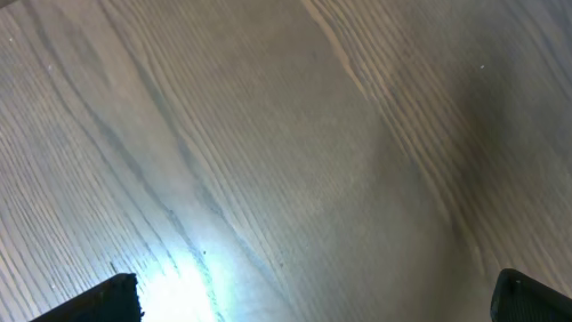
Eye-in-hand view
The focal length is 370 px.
What depth does the camera see point (329, 67) at (mm)? Format: JSON
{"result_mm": 400}

What depth does the camera see point (332, 138) at (mm)? Format: JSON
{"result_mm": 390}

What depth does the camera see point (438, 33) at (mm)? Format: JSON
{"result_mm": 405}

What depth does the camera see point (136, 167) at (mm)? Format: JSON
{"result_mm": 387}

What depth does the camera see point (109, 272) at (mm)? Format: JSON
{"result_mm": 374}

